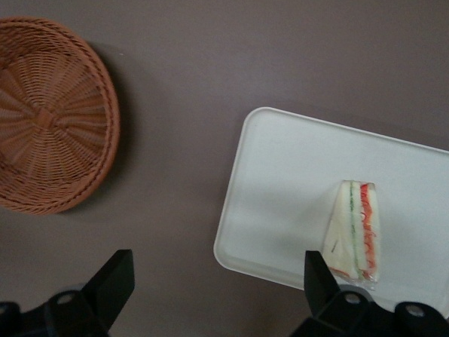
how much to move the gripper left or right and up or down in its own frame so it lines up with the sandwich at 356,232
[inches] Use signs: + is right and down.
[7.4, 4.1]
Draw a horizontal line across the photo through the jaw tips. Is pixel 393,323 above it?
no
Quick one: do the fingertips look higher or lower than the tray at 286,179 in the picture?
lower
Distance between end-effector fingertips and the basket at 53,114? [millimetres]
448
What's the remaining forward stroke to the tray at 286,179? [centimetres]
29.5
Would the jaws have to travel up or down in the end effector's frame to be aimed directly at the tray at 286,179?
down
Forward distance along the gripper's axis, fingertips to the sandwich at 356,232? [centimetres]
26.8
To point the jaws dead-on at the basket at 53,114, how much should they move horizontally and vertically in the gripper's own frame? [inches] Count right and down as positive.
[-11.6, -2.9]
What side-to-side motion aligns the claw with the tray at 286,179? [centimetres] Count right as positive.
8.2
